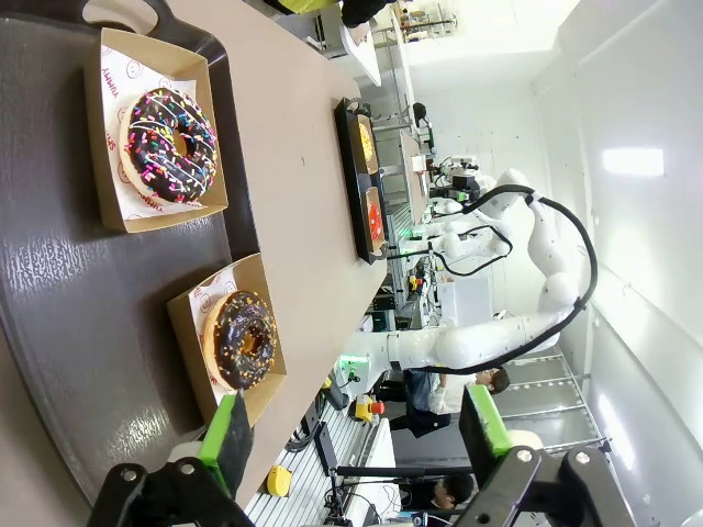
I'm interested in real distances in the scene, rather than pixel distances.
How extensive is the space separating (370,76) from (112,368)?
145.3 centimetres

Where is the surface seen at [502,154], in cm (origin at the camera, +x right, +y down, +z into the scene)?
(170.5, -129.3, 415.6)

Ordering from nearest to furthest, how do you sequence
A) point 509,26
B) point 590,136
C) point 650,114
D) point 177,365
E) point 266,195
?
point 177,365 → point 266,195 → point 650,114 → point 590,136 → point 509,26

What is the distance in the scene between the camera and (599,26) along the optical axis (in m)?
2.39

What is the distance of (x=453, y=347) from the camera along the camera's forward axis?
103.9 cm

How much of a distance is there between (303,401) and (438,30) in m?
4.41

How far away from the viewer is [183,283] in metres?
0.33

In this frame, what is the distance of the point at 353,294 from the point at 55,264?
2.139 ft

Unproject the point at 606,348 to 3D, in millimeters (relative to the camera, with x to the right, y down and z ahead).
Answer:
(2387, 746, 3142)

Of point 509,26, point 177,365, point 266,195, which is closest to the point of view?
point 177,365

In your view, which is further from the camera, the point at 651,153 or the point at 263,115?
the point at 651,153

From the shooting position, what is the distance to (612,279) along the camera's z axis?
9.856ft

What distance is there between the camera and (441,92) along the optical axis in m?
4.10

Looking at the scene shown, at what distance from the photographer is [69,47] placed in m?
0.20

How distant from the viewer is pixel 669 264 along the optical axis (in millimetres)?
2103

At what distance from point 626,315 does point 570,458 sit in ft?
11.54

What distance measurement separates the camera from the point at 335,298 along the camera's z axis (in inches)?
28.00

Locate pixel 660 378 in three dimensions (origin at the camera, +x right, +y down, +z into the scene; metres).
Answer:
(2.260, 0.800, 2.205)

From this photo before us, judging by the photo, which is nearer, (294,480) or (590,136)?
(294,480)

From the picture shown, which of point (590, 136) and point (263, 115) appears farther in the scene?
point (590, 136)

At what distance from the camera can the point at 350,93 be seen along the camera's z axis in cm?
97.4

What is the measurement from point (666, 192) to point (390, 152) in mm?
2006

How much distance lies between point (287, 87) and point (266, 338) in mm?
405
